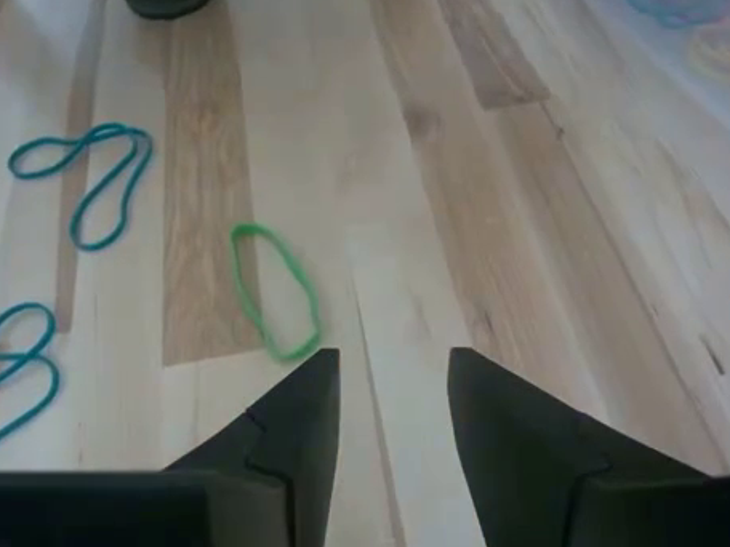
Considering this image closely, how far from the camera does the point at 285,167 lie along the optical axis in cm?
27.5

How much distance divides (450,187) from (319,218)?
6.7cm

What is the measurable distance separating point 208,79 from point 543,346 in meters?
0.243

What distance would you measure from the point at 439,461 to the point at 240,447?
0.151 m

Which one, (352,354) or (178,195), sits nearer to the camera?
(352,354)

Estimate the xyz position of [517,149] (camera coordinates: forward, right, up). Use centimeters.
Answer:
(27.3, 7.9, 6.4)

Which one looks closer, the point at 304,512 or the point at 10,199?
the point at 304,512

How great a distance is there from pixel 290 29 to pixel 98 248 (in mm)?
183

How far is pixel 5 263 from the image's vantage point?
10.03 inches

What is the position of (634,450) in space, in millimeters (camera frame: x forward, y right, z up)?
(66, 34, -22)

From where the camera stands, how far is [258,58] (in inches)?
12.56

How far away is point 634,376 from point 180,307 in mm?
197

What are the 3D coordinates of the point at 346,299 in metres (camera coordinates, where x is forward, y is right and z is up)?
(0.236, -0.009, -0.012)

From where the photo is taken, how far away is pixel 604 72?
29.7 centimetres

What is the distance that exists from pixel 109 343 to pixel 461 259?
0.540 feet

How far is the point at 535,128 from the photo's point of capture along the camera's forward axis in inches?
10.99

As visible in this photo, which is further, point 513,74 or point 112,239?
point 513,74

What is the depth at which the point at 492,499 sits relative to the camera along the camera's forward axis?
8.4 cm

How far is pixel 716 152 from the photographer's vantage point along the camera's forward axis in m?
0.266

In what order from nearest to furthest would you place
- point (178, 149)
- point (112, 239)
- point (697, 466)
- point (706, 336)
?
point (697, 466)
point (706, 336)
point (112, 239)
point (178, 149)

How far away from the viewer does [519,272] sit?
0.238m

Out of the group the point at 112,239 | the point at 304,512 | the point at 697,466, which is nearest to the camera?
the point at 304,512

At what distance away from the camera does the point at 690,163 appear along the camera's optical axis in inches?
10.36
